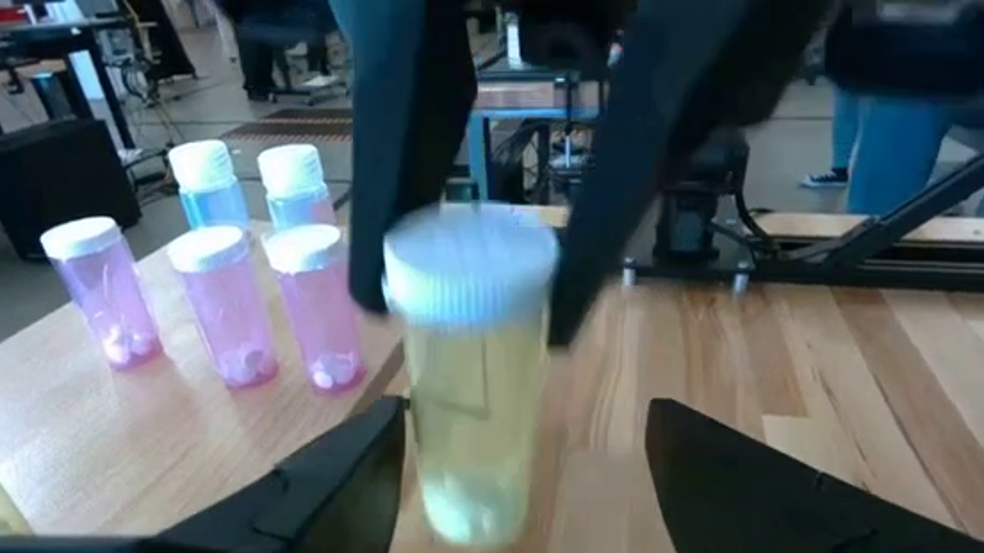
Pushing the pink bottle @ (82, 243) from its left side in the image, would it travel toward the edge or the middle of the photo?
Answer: the middle
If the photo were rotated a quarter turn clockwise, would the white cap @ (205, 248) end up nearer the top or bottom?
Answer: top
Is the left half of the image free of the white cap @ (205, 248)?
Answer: no
